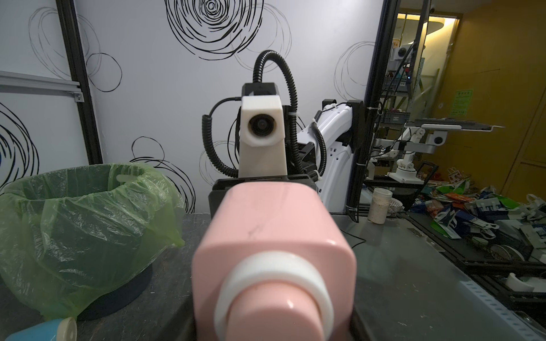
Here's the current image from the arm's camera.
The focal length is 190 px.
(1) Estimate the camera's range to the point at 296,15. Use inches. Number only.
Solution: 25
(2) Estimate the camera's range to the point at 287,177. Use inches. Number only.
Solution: 8
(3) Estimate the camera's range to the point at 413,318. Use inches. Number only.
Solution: 16
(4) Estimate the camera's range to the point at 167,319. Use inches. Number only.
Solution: 3
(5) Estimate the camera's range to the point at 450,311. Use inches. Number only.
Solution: 17
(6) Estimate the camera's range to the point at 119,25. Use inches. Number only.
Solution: 25
